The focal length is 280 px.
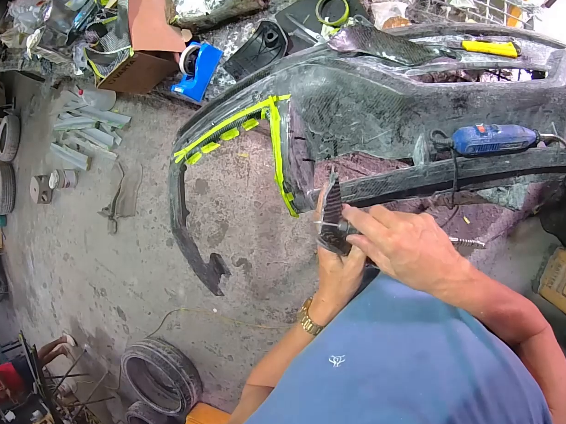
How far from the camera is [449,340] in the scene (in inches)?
9.66

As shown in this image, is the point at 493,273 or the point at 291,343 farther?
the point at 493,273

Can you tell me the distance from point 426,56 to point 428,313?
441 mm

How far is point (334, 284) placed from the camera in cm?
34.5

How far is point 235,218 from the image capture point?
158.6cm

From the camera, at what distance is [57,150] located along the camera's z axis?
6.881 ft

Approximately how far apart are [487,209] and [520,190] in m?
0.947

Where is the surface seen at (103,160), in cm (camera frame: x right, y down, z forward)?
(-144.5, -39.7, 190.9)

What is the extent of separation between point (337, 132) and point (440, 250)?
0.337m

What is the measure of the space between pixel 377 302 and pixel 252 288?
4.409 ft

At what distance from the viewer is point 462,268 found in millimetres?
261

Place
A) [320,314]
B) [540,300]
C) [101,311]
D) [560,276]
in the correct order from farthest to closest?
[101,311] → [540,300] → [560,276] → [320,314]

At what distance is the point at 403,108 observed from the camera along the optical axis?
43.1cm

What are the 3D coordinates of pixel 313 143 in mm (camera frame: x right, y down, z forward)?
(60, -139, 555)

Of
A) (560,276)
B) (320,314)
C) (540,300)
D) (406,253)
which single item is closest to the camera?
(406,253)

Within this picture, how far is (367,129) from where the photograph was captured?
496 mm

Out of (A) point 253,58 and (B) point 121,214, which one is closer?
(A) point 253,58

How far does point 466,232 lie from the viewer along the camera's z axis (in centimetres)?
127.2

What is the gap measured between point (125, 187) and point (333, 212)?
1.898m

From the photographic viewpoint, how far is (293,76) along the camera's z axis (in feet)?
1.642

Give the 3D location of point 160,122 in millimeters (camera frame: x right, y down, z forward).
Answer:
(-816, -582, 1674)

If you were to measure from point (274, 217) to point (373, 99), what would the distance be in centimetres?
112.2

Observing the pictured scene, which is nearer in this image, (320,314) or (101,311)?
(320,314)
